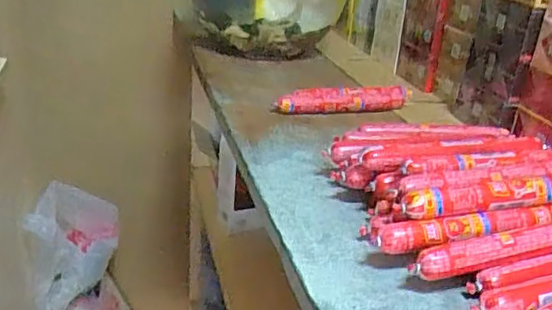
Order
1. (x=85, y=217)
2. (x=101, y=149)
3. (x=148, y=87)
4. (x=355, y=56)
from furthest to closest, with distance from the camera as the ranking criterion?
(x=101, y=149) > (x=148, y=87) > (x=85, y=217) > (x=355, y=56)

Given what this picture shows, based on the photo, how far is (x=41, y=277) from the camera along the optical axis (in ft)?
3.274

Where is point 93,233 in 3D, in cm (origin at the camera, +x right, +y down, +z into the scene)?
(-33.9, 14.6, 106.9)

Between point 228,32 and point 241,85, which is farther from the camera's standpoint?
point 228,32

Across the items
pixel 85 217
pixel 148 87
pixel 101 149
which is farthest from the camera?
pixel 101 149

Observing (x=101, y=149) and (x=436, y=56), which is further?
(x=101, y=149)

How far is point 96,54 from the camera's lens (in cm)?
114.6

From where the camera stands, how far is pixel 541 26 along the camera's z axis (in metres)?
0.551

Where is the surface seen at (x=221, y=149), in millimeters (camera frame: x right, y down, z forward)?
(-95, -10, 1008)

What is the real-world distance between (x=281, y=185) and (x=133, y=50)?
72.9 cm

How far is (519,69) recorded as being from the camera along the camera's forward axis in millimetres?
584

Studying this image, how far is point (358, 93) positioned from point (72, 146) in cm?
86.4

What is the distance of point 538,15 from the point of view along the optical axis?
0.550m

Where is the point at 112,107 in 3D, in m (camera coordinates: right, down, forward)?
(-0.348, -0.100, 1.236)

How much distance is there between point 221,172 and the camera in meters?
1.049

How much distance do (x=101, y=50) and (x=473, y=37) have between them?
0.740 m

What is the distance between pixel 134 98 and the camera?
121.0cm

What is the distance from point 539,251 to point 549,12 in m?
0.291

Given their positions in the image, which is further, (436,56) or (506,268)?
(436,56)

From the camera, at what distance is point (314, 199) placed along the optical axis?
445mm

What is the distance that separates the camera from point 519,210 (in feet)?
1.233

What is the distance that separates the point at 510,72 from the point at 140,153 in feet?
2.988

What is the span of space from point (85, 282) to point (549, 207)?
91.3 centimetres
